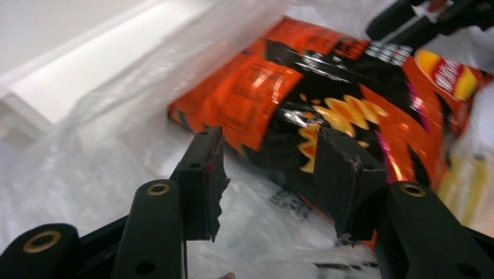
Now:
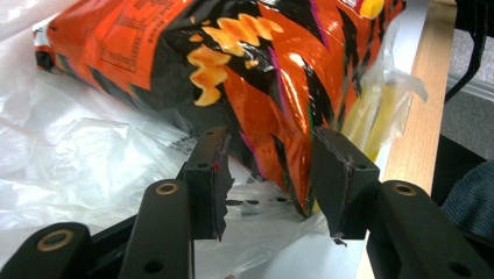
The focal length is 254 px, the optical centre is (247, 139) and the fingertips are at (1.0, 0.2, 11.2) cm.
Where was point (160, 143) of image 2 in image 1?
[262, 197]
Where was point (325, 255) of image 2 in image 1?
out of view
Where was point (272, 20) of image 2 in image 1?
[375, 103]
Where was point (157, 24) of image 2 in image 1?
[272, 99]
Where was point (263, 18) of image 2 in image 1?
[367, 100]
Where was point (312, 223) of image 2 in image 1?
out of view
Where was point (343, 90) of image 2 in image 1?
[439, 169]
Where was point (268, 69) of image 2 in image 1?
[376, 151]
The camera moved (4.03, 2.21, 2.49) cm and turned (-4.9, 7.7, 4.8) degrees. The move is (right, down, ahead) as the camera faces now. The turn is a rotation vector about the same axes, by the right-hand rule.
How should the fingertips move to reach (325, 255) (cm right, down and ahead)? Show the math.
In image 1: out of view, so can't triangulate
Estimated depth: about 13.7 cm
Right of the camera = (x - centre x) * depth / focal length = (325 - 247) * 13.7 / 254 = 4.2 cm
Down from the camera = (y - centre y) * depth / focal length = (255 - 139) * 13.7 / 254 = 6.3 cm
Offset = (right, down, depth) - fingertips = (4.2, 6.3, 13.7) - (1.0, 0.2, 11.2) = (3.2, 6.1, 2.5) cm
Between the fingers? no
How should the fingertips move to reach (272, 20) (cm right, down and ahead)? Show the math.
In image 1: (375, 103)
Lens distortion: small
Corrected for the turn = (375, 103) rotated by (4.9, -7.7, -4.8) degrees = (332, 74)
Parallax in x = 332 - 272 = 60 px
Pixels from centre = 332 - 247 = 85 px
Depth = (focal length * move right - pixels from centre * move ahead) / parallax = (254 * 4.03 - 85 * 2.49) / 60 = (1023.62 - 211.65) / 60 = 811.97 / 60 = 13.5 cm
Right of the camera = (x - centre x) * depth / focal length = (272 - 247) * 13.5 / 254 = 1.3 cm
Down from the camera = (y - centre y) * depth / focal length = (20 - 139) * 13.5 / 254 = -6.3 cm
Offset = (right, down, depth) - fingertips = (1.3, -6.3, 13.5) - (1.0, 0.2, 11.2) = (0.3, -6.5, 2.3) cm
Between the fingers? no
